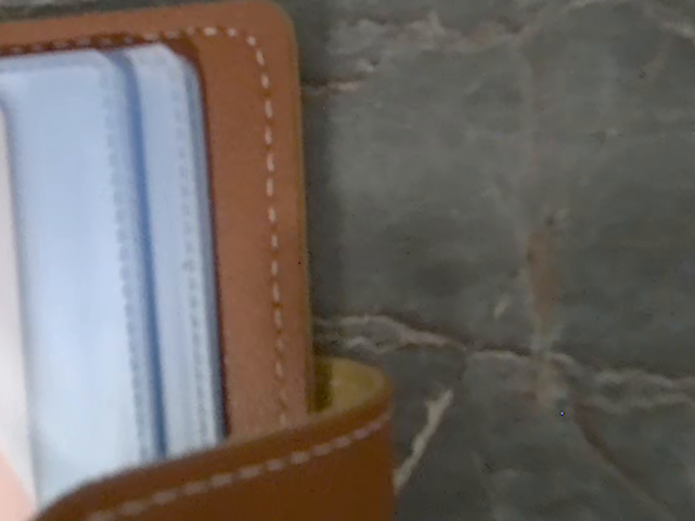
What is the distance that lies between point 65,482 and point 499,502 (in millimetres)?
54

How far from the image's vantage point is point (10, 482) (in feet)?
0.30

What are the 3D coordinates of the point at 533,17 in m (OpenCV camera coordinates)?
(0.022, -0.027, 0.086)

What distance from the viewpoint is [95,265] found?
86mm

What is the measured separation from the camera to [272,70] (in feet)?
0.28

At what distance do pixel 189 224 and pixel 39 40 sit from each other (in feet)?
0.10

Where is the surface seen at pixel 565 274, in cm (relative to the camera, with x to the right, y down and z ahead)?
(2.6, 0.1, 9.0)

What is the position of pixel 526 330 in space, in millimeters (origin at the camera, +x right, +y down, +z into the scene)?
(22, 8, 92)

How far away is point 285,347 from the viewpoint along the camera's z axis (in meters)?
0.09

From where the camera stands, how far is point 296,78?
88 millimetres

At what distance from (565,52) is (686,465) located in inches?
1.94

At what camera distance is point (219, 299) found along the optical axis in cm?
9.0

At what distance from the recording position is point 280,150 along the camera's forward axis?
88 millimetres

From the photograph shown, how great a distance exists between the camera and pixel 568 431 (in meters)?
0.09

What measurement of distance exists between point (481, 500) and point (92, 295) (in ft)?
0.18

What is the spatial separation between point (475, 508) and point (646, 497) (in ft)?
0.07

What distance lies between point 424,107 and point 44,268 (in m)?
0.05

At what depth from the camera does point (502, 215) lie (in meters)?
0.09
